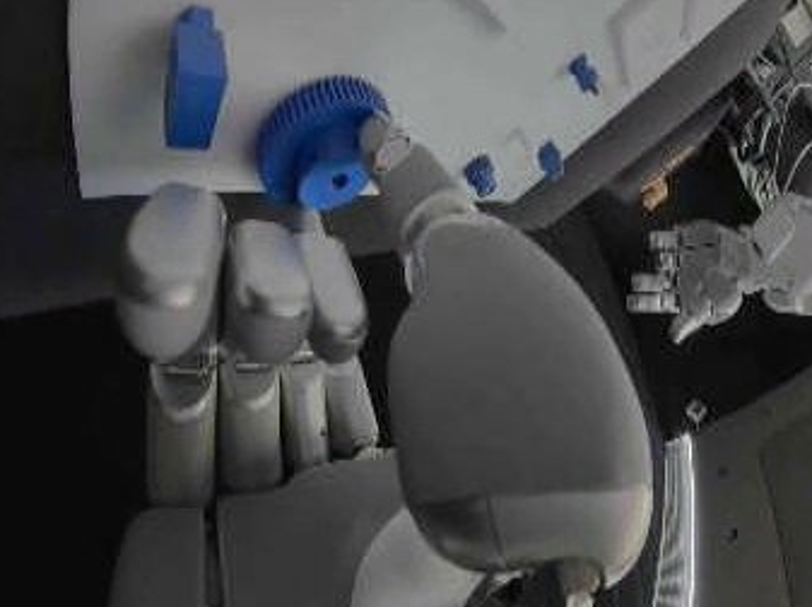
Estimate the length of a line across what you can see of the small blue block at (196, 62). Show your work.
Actual span ~ 3.2 cm
Edges: (196, 6), (196, 150)
Span in the image = 150 - 6 = 144 px
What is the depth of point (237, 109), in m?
0.106
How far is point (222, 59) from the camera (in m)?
0.065
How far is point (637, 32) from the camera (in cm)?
14.2
